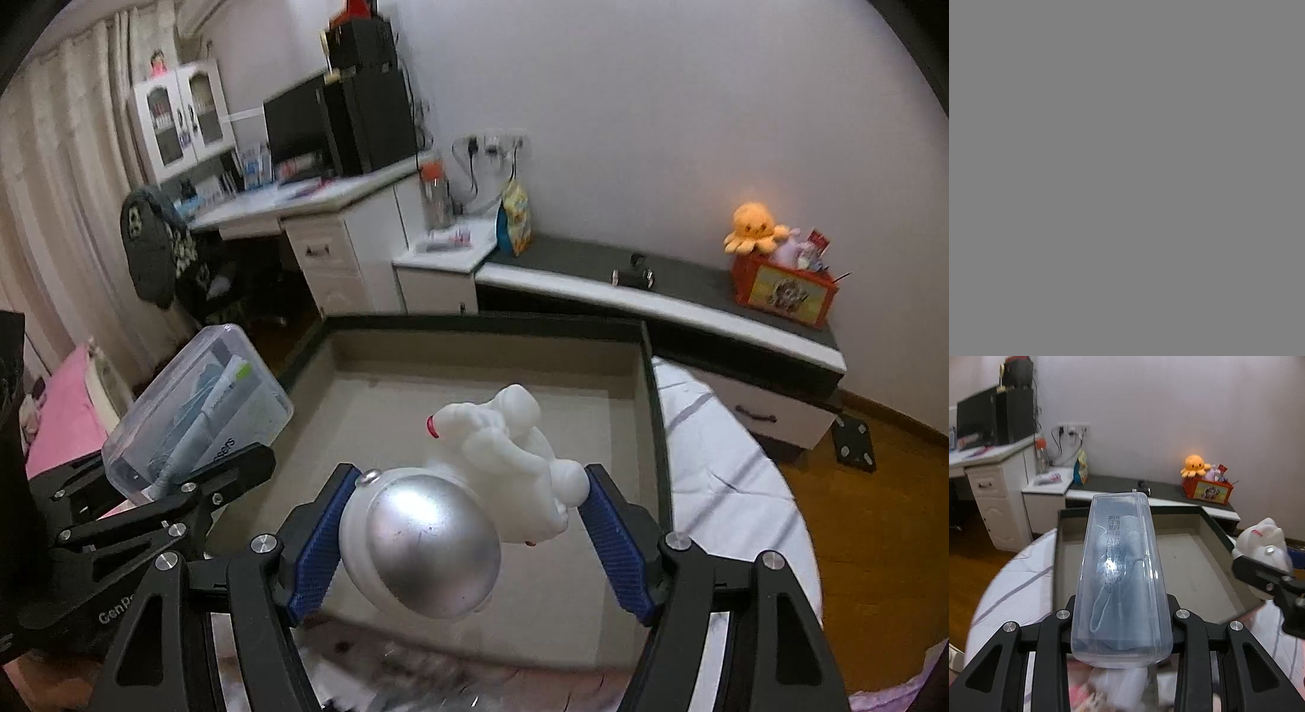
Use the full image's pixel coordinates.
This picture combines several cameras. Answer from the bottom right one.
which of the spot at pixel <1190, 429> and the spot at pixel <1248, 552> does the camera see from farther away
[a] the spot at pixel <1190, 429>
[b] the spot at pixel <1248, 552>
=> [a]
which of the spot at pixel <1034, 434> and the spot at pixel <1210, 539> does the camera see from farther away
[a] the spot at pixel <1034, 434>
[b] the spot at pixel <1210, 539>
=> [a]
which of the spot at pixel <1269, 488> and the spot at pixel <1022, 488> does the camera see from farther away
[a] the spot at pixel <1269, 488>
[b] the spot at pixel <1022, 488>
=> [a]
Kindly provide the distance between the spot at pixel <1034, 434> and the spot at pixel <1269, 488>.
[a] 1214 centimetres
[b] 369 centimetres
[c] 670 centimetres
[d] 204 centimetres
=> [d]
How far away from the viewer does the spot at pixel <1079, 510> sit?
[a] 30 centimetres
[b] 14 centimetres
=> [a]
